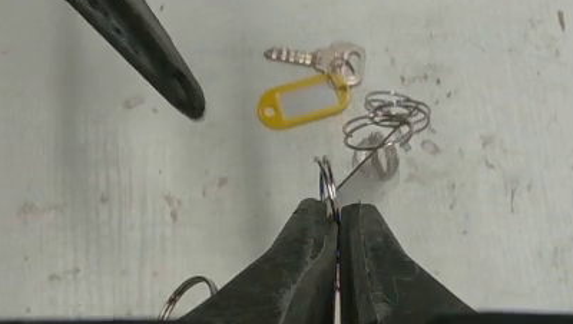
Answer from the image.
<question>What's the depth of the yellow tag @ (x=304, y=99) in this frame? Give it in centimeters. Just the number.</question>
<answer>32.6</answer>
<question>Say whether the surface at (x=280, y=298) sits closer to the lens than the surface at (x=199, y=161) does.</question>
<answer>yes</answer>
<question>please estimate depth for the surface at (x=530, y=281)
Give it in centimeters. Just the number.</question>
<answer>29.6</answer>
<question>What's the camera's distance to the surface at (x=69, y=237)? Give it in centimeters. Just the number.</question>
<answer>30.7</answer>
<question>Camera distance of the surface at (x=522, y=286)? Give it in centimeters. Just the number.</question>
<answer>29.6</answer>
<question>What distance separates the surface at (x=69, y=237) from the yellow tag @ (x=304, y=99)? Give it in centimeters. Just the number.</question>
<answer>13.2</answer>
<question>What's the distance to the surface at (x=482, y=304) from the camera position? Give it in centimeters. Just the number.</question>
<answer>29.4</answer>
